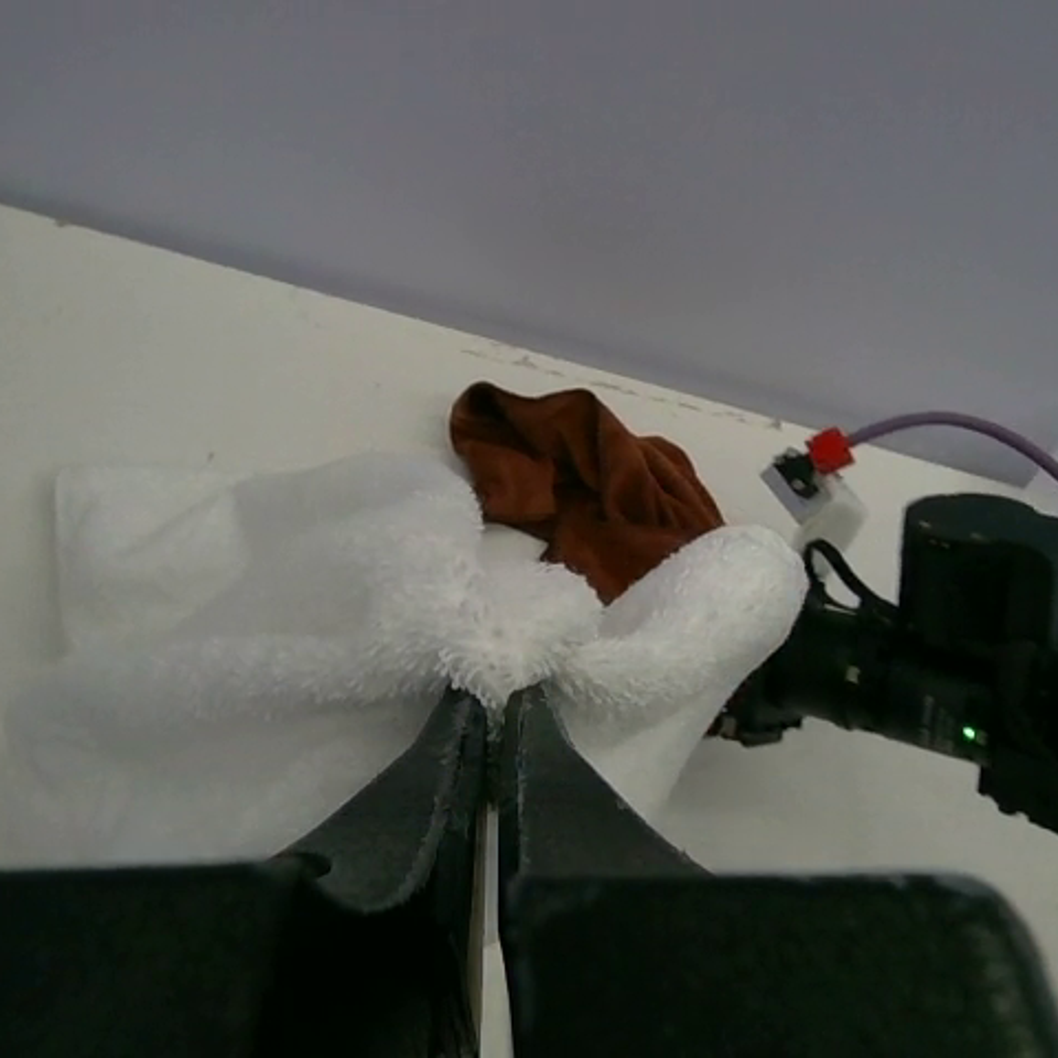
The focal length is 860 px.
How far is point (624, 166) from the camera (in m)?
0.553
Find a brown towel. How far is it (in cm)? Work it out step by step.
Position in the image: (616, 497)
Edge pixels: (537, 537), (618, 419)
Apparent size = √((618 − 537)² + (537 − 419)²) = 143 px
Physical size ≈ 9.6 cm
Depth = focal length × physical size / apparent size = 860 × 9.6 / 143 = 57.7 cm
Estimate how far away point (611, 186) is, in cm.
56.4
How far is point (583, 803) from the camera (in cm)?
8.8
